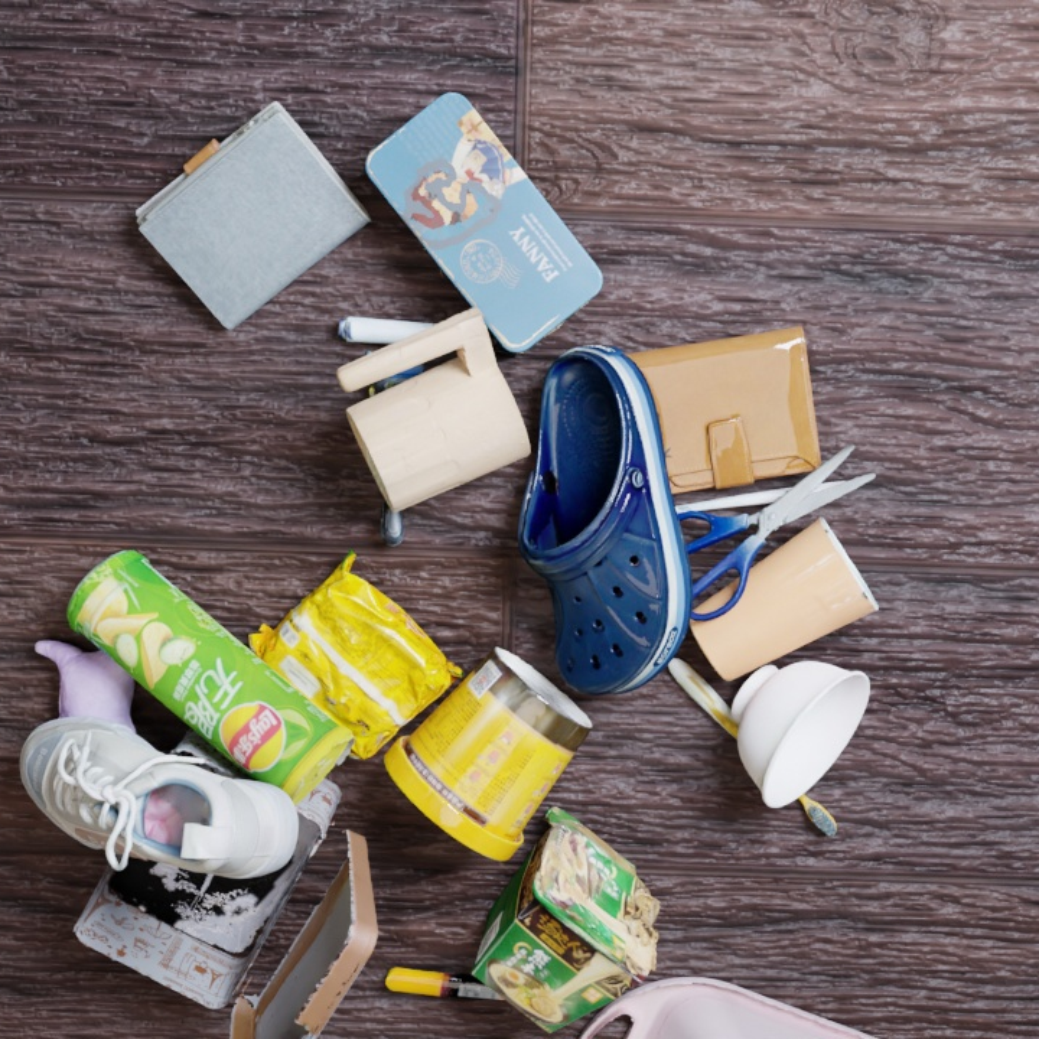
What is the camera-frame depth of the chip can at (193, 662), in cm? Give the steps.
Opposite edges: (86, 575), (325, 778)
Physical span across the view ≈ 22.5 cm
Span in pixels = sqrt((325 - 86)^2 + (778 - 575)^2) = 314 px
Focal length ≈ 1320 px
Depth = focal length * physical span / span in pixels = 1320 * 22.5 / 314 = 94.6 cm
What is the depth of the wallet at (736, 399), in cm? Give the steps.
Opposite edges: (660, 424), (813, 399)
Physical span across the view ≈ 11.2 cm
Span in pixels = sqrt((813 - 660)^2 + (424 - 399)^2) = 155 px
Depth = focal length * physical span / span in pixels = 1320 * 11.2 / 155 = 95.4 cm
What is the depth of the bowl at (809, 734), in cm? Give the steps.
Opposite edges: (794, 662), (794, 801)
Physical span across the view ≈ 10.3 cm
Span in pixels = 801 - 662 = 139 px
Depth = focal length * physical span / span in pixels = 1320 * 10.3 / 139 = 97.8 cm
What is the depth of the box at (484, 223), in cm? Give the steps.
Opposite edges: (407, 122), (562, 324)
Physical span across the view ≈ 17.5 cm
Span in pixels = sqrt((562 - 407)^2 + (324 - 122)^2) = 255 px
Depth = focal length * physical span / span in pixels = 1320 * 17.5 / 255 = 90.6 cm
